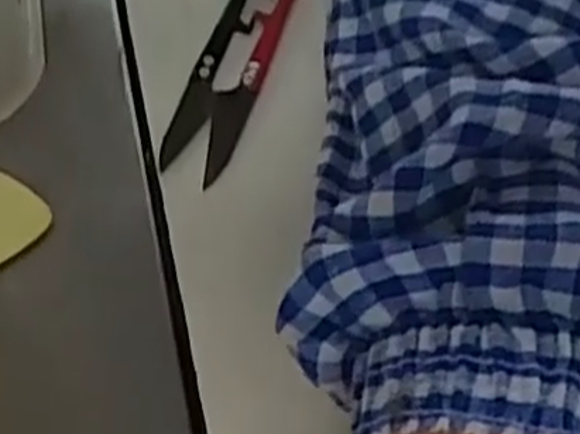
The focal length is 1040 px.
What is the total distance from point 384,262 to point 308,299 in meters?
0.021

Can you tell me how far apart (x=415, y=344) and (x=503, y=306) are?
20 millimetres

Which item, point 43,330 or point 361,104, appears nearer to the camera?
point 361,104

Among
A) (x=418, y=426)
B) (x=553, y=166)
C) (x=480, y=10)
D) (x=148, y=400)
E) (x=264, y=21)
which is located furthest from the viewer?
(x=148, y=400)

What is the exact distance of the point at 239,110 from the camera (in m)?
0.331

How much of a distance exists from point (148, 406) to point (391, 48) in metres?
0.251

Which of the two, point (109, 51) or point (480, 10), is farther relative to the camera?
point (109, 51)

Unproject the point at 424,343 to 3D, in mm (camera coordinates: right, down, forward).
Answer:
(28, 27, 221)

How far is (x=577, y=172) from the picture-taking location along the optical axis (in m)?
0.245

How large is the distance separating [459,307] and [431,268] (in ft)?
0.034

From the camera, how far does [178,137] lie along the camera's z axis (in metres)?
0.319

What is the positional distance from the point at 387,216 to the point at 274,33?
12.5cm

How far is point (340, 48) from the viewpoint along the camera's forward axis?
29.4cm

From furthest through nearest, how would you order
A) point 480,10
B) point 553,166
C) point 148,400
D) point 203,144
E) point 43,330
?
point 148,400 → point 43,330 → point 203,144 → point 480,10 → point 553,166

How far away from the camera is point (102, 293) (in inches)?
16.39

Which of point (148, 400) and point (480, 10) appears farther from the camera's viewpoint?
point (148, 400)

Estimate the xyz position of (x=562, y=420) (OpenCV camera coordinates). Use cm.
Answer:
(5.3, 4.0, 20.8)

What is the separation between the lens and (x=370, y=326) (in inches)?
9.19

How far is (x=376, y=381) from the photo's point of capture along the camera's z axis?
223mm

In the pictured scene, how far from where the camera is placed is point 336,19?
296 mm

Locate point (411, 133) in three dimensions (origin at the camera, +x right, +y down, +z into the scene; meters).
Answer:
(0.029, -0.020, 0.256)

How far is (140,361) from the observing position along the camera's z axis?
0.454m

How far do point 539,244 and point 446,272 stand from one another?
2.0 cm
